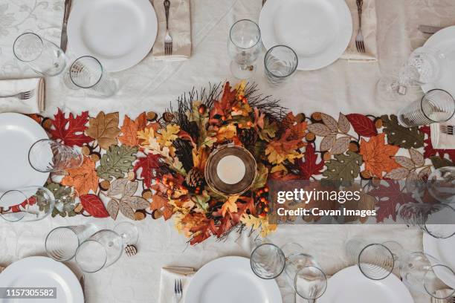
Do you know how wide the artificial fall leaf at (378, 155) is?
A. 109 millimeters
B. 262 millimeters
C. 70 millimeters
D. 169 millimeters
A
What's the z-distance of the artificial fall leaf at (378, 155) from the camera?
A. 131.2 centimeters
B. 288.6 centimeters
A
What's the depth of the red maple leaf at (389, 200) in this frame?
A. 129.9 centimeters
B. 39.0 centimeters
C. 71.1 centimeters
A
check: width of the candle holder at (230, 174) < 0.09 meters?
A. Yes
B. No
B
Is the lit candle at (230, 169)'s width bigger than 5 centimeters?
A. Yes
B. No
A
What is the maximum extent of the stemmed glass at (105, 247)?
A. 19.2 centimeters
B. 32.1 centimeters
A
